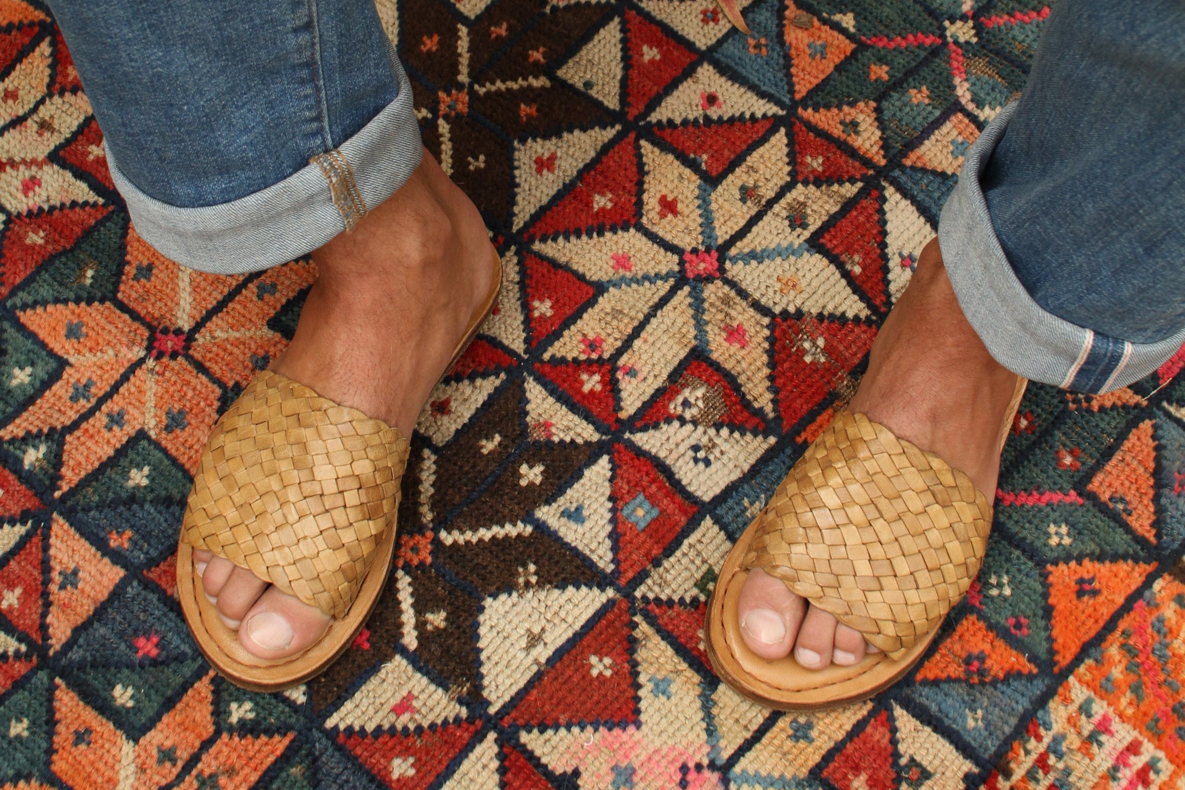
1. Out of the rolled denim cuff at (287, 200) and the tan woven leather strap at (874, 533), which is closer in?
The rolled denim cuff.
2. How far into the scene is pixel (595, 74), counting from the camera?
66.3 cm.
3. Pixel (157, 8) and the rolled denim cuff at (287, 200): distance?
8.4 cm.
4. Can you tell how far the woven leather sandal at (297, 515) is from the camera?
49.3 cm.
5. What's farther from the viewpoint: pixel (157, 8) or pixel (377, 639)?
Pixel (377, 639).
